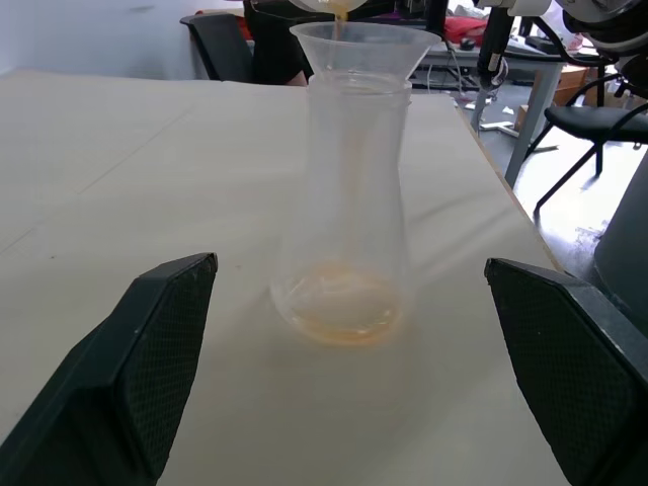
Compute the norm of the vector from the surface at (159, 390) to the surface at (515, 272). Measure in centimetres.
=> approx. 7.8 cm
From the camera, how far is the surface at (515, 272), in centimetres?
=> approx. 9.1 cm
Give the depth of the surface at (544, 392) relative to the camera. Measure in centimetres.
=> approx. 7.7 cm
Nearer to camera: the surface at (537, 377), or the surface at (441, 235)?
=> the surface at (537, 377)
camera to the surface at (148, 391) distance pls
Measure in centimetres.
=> approx. 6.4 cm
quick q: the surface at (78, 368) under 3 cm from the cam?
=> no
